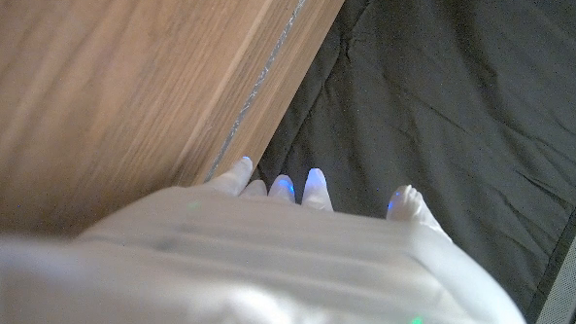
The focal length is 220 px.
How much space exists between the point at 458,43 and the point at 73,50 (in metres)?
0.783

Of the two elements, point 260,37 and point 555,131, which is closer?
point 260,37

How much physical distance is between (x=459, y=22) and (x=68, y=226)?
33.37 inches

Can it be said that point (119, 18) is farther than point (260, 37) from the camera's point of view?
No

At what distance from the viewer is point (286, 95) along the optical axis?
0.473 meters

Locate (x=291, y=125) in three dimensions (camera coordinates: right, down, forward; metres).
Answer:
(0.012, -0.086, 0.552)

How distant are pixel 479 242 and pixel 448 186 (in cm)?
15.7

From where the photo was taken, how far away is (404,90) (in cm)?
56.5

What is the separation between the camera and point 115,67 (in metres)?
0.114

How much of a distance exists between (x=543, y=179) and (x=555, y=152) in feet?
0.257

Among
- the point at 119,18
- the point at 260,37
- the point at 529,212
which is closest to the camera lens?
the point at 119,18

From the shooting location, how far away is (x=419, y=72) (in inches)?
22.44

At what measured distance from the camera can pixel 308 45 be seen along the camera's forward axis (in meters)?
0.438

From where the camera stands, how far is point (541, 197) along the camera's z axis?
0.544 meters

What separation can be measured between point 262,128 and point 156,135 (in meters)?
0.272

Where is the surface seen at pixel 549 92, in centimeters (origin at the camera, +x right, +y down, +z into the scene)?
(72.5, -17.7, 56.3)

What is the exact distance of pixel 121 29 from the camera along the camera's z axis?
108mm

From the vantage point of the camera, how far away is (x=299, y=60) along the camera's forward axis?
0.437 metres

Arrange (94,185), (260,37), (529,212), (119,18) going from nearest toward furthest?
(119,18)
(94,185)
(260,37)
(529,212)

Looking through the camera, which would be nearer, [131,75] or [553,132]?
[131,75]

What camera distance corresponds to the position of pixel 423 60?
0.573 m

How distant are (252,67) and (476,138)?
0.630 m

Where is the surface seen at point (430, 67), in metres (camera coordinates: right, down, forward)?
(0.389, -0.236, 0.571)
